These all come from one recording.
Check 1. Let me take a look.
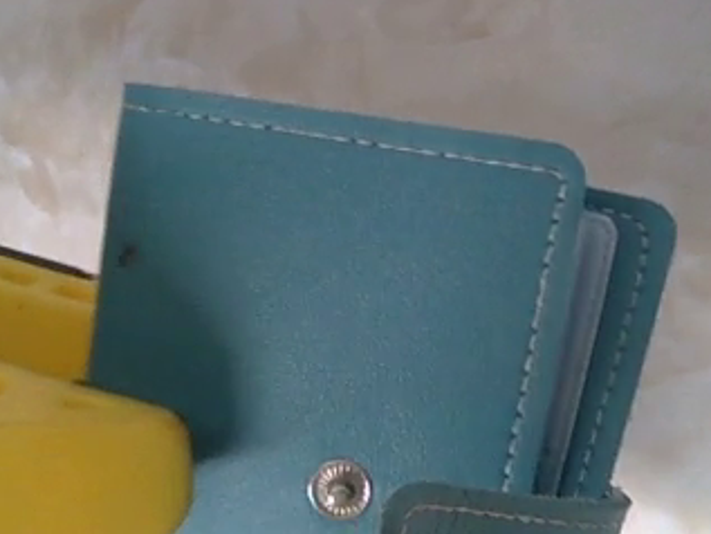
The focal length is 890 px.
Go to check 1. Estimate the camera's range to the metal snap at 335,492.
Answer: 4.7 in.
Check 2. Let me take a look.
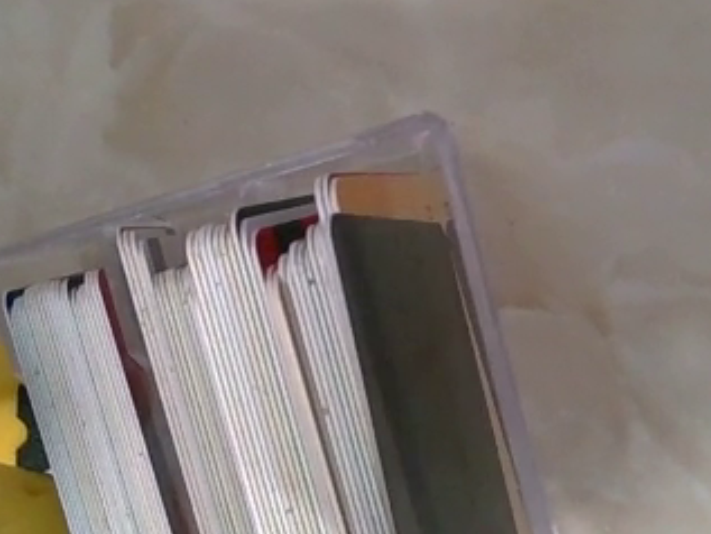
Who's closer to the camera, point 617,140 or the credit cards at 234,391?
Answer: Closer: the credit cards at 234,391
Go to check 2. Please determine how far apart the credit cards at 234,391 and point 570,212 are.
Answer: Looks like 3.1 in.
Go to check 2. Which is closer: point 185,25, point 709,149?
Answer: Looks like point 709,149.
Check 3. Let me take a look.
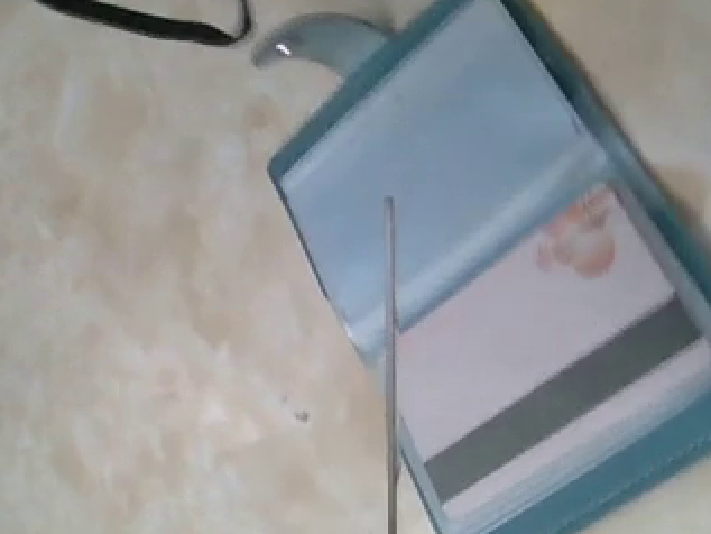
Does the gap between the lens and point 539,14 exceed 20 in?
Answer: no
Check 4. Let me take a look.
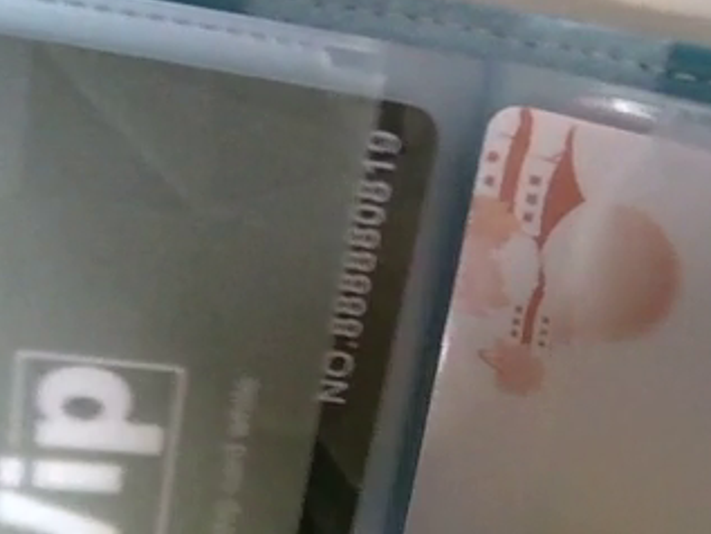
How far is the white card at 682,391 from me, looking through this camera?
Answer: The depth is 3.2 in.
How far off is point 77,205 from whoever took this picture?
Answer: Close to 3.4 in.
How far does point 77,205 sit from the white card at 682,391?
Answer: roughly 2.4 in
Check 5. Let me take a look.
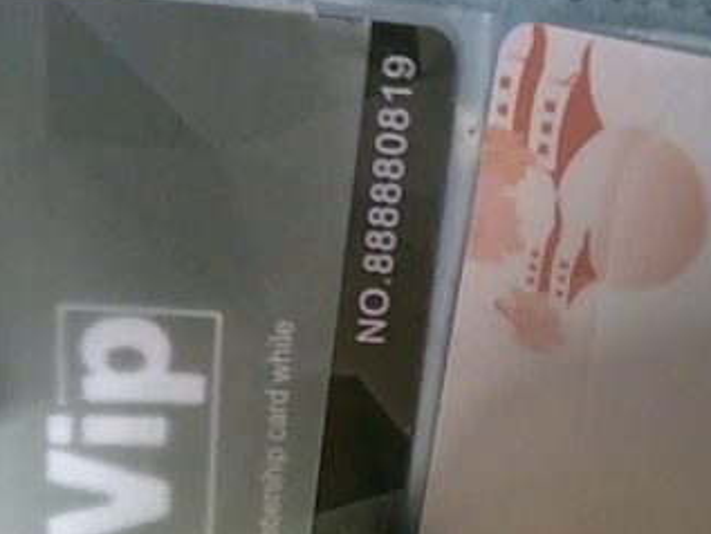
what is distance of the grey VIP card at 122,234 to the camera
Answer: Roughly 3.1 in from the viewpoint.
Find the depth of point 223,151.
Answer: Roughly 3.0 in from the viewpoint.
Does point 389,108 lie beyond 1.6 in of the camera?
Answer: yes
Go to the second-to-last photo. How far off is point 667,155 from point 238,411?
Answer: Roughly 2.0 in in a straight line.
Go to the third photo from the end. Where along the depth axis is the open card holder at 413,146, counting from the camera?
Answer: That's 10.8 in.
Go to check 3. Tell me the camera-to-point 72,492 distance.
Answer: The depth is 14.5 in.
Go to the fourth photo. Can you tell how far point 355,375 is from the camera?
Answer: It's 3.7 in away.
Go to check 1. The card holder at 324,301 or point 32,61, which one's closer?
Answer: Pretty sure it's the card holder at 324,301.
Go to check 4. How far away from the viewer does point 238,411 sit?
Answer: 3.7 in, roughly.
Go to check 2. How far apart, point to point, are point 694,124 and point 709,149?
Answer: About 0.2 in.
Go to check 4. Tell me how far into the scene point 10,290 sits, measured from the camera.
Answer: Point 10,290 sits about 3.5 in away.
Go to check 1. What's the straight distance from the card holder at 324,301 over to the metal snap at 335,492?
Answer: 1.0 in
